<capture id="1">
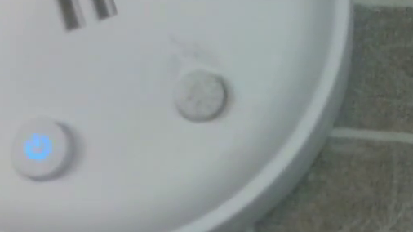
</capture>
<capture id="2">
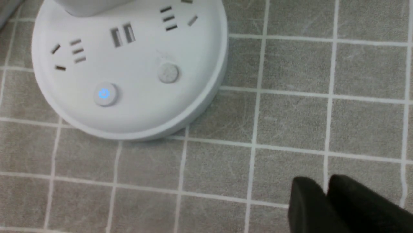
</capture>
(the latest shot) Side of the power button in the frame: left.
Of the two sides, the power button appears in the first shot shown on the left.
